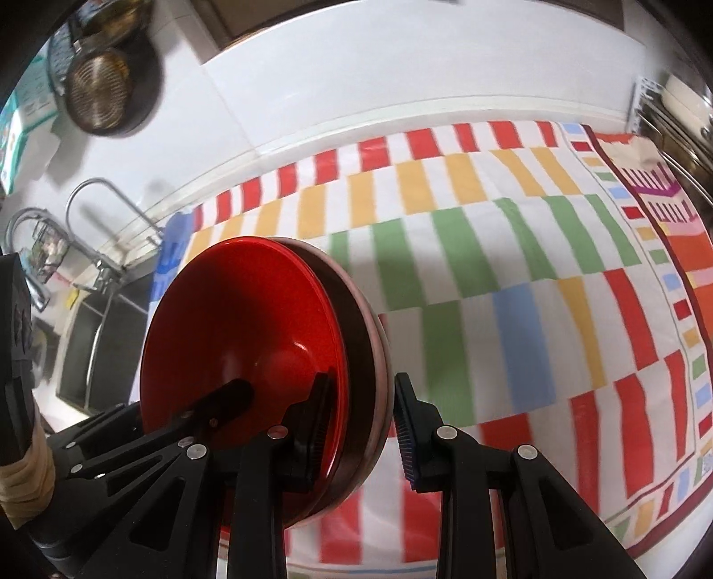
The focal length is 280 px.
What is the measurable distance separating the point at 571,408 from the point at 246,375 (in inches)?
9.14

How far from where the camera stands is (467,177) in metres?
0.289

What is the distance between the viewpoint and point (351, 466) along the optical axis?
78mm

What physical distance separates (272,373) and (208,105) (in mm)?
410

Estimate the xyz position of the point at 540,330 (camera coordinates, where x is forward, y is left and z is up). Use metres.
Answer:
(0.191, -0.149, -0.020)

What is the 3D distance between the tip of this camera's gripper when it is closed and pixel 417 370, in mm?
93

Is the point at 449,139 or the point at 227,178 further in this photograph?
the point at 227,178

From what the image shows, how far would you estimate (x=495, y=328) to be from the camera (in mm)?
205

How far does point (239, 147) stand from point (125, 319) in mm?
539

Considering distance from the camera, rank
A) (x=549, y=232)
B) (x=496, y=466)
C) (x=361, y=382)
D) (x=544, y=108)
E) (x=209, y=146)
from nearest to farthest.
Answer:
(x=496, y=466) → (x=361, y=382) → (x=549, y=232) → (x=544, y=108) → (x=209, y=146)

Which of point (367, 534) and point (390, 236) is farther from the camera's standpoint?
point (390, 236)

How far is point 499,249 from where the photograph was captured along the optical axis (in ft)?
0.769

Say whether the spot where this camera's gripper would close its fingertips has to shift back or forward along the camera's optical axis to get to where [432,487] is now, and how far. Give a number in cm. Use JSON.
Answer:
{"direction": "back", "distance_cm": 6.6}

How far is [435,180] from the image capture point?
300 mm

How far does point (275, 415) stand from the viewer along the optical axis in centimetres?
13.4

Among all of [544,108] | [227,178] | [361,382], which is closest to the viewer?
[361,382]

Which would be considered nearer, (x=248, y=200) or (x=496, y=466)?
(x=496, y=466)

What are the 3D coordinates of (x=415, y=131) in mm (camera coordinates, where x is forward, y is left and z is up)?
(328, -79, 250)

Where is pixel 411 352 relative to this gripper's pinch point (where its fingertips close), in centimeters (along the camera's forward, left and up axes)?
(8.9, -4.1, -0.1)

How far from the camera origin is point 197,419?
0.326ft

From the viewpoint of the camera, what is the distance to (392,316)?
0.778ft

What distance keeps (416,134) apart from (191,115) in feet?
1.146

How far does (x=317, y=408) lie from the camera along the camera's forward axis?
3.41 inches

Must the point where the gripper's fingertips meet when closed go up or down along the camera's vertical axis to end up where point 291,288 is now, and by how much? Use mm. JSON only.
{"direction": "up", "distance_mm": 45}

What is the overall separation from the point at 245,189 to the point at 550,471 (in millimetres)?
479

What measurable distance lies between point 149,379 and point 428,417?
148mm

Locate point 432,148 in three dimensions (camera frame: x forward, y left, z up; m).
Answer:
(0.325, -0.099, 0.219)
